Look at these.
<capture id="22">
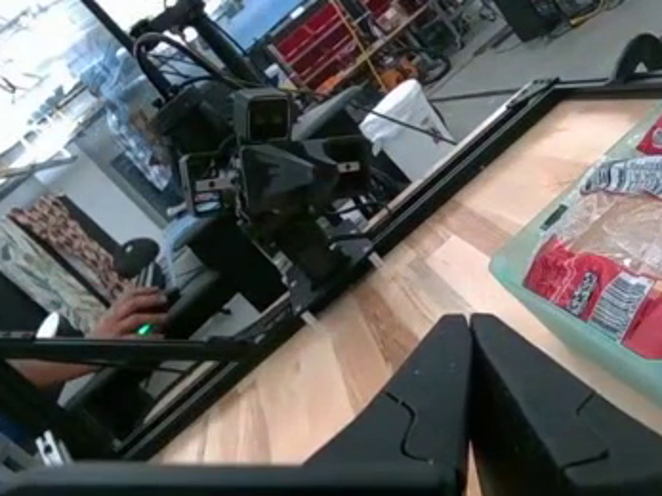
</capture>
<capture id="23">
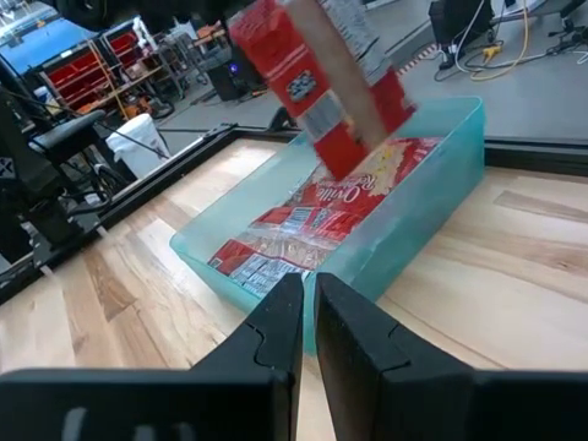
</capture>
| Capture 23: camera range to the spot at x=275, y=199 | 0.42 meters |
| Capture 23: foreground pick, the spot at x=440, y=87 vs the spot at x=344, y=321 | The spot at x=344, y=321 |
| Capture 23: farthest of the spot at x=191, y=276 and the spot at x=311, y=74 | The spot at x=191, y=276 |
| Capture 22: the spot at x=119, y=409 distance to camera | 1.18 meters |
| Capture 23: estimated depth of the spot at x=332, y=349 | 0.08 meters |
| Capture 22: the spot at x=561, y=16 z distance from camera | 4.50 meters |
